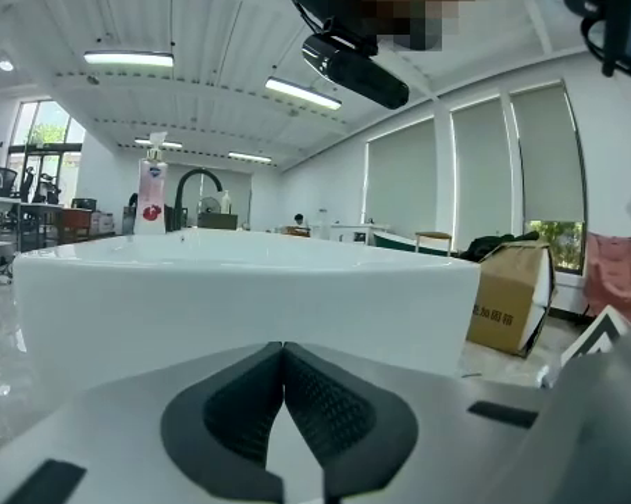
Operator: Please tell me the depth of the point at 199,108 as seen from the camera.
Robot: ~3139 mm
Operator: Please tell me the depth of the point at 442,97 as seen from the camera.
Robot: ~2521 mm
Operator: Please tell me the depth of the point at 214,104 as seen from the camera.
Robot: ~3080 mm
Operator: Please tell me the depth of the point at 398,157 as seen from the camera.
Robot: ~3443 mm
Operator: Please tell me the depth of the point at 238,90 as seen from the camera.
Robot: ~2753 mm
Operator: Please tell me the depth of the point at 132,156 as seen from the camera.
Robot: ~3964 mm
